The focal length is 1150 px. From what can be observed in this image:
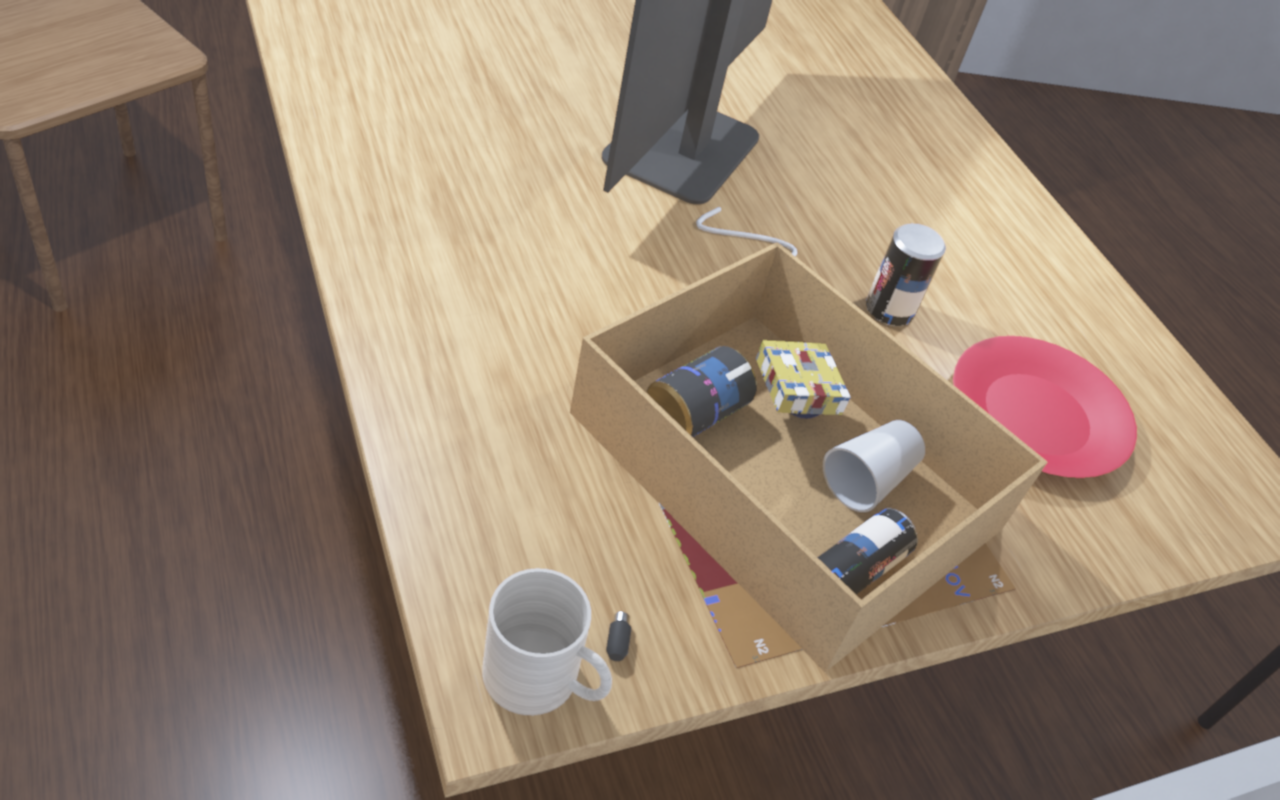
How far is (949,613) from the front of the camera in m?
1.193

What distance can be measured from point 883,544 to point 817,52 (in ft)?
3.397

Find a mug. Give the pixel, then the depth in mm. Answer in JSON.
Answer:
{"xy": [539, 627], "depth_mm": 1092}

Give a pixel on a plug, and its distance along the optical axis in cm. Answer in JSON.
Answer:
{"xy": [619, 636], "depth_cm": 108.8}

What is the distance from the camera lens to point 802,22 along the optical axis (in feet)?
6.460

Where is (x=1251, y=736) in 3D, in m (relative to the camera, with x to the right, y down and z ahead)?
(1.155, 0.636, 2.175)

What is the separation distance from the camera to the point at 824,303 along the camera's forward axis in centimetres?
134.0

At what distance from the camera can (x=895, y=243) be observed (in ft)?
4.610

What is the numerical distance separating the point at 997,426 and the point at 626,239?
1.795 feet

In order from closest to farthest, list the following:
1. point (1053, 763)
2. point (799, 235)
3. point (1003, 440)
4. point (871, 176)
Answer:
point (1003, 440) < point (799, 235) < point (871, 176) < point (1053, 763)

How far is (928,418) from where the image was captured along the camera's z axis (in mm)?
1290

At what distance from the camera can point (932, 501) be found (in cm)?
128.8

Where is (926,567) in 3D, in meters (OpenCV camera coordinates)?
(0.279, 0.163, 1.122)

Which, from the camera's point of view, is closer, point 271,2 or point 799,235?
point 799,235

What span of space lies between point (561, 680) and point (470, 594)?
153 mm

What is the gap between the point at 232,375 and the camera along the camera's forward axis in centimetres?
236.3

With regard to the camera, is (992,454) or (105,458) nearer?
(992,454)

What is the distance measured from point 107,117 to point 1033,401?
240.1cm

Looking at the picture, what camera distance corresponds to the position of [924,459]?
1322 mm
